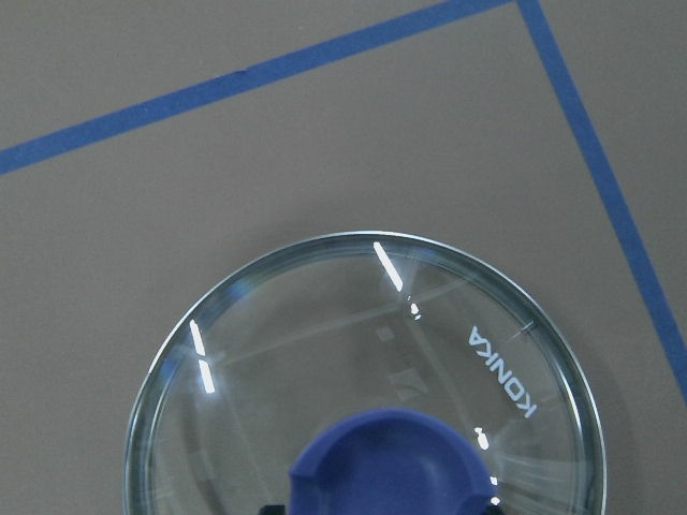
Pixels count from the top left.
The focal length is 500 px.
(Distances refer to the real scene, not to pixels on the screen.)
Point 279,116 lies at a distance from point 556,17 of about 5.4 inches.
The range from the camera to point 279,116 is 8.5 inches.
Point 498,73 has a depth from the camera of 8.9 inches.
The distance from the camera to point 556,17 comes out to 9.0 inches.
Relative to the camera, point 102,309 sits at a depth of 8.1 inches.
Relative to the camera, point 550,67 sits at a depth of 9.0 inches.
